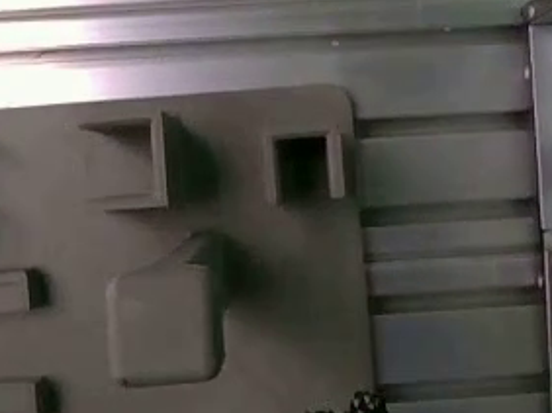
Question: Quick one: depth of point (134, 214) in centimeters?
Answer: Roughly 33.9 cm.

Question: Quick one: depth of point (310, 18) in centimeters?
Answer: Roughly 34.4 cm.

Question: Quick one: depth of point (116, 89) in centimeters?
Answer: Roughly 34.5 cm.

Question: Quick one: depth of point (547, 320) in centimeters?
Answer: Roughly 35.1 cm.

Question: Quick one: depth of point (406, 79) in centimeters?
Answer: Roughly 34.5 cm.

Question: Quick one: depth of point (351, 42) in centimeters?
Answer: Roughly 34.4 cm.

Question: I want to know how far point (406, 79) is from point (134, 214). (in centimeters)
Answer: Roughly 13.4 cm.

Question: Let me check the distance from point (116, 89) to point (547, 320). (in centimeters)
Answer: Roughly 21.9 cm.

